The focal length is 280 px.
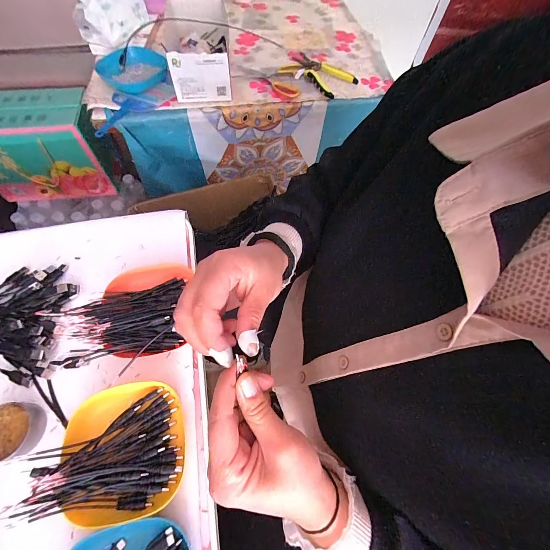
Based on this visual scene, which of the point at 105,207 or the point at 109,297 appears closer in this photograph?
the point at 109,297

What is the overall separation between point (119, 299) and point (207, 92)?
1.587 ft

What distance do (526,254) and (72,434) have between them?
1.524ft

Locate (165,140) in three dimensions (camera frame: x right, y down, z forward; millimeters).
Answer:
(-258, -316, 650)

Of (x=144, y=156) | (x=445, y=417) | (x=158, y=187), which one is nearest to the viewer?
(x=445, y=417)

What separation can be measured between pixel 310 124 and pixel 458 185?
0.63 meters

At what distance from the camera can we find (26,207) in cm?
82.7

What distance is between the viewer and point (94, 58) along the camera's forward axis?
671 millimetres

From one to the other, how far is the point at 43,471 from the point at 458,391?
1.448 ft

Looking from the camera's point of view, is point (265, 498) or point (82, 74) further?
point (82, 74)

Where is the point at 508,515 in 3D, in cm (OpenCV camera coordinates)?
(16.8, 17.4, 19.9)

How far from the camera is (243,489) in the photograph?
0.18m

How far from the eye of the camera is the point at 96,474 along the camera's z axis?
308 millimetres

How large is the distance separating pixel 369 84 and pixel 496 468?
2.548ft

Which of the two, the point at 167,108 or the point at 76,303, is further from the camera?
the point at 167,108

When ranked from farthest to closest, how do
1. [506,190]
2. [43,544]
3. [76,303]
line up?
[76,303]
[43,544]
[506,190]

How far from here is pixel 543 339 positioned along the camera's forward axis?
0.14m

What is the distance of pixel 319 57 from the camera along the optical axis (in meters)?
0.71

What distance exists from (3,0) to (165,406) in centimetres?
87.1

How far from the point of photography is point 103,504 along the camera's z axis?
30.2cm

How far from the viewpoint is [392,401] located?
28.6cm

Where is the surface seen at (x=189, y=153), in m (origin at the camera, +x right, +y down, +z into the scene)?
(-0.214, -0.306, 0.695)

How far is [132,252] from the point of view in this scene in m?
0.47
